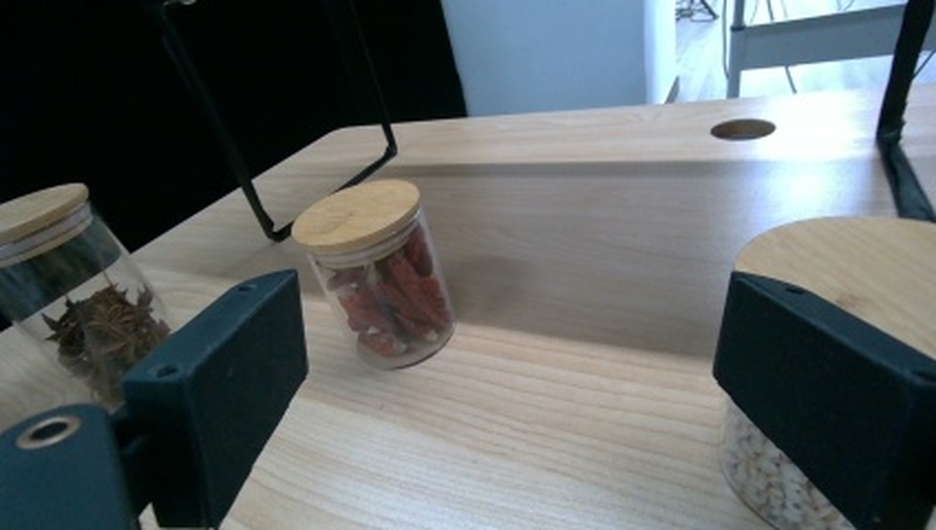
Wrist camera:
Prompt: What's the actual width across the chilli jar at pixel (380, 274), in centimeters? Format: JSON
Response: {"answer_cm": 6.0}

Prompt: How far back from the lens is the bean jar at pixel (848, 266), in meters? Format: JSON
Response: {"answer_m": 0.131}

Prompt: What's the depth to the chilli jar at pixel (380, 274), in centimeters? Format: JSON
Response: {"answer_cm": 23.8}

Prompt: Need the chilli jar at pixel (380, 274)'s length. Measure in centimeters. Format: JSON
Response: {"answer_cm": 10.3}

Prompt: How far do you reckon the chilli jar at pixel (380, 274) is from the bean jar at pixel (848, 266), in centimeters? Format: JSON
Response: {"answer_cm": 18.2}

